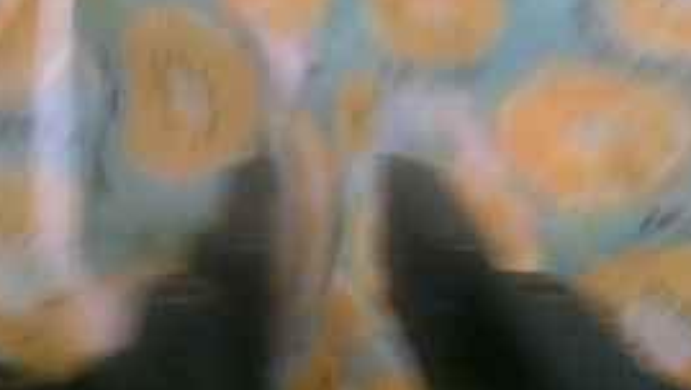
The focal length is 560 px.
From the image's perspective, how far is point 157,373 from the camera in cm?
6.3

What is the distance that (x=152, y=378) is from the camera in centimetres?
6.2

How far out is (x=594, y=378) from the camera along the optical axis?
6.6 cm

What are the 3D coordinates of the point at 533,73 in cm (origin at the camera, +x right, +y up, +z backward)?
(5.7, 3.8, -17.8)

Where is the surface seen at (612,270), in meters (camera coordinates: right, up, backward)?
(0.062, -0.018, -0.140)

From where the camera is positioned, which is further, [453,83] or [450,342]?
[453,83]

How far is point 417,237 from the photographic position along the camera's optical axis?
89mm

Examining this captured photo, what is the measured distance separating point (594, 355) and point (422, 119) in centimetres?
11.1

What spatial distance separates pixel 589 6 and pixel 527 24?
20 millimetres

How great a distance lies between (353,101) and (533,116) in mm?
53

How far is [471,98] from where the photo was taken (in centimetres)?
17.5

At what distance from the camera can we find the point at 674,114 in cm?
17.0

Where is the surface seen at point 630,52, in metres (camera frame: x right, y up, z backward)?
(0.086, 0.044, -0.178)

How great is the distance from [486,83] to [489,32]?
19 mm

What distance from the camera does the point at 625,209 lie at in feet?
0.491

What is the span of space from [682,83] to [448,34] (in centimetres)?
6.8

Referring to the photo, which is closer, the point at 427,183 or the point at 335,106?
the point at 427,183

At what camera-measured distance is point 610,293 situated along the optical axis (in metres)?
0.137

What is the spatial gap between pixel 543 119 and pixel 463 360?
0.356 ft

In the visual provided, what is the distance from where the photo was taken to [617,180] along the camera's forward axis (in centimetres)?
15.6

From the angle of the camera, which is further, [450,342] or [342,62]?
[342,62]
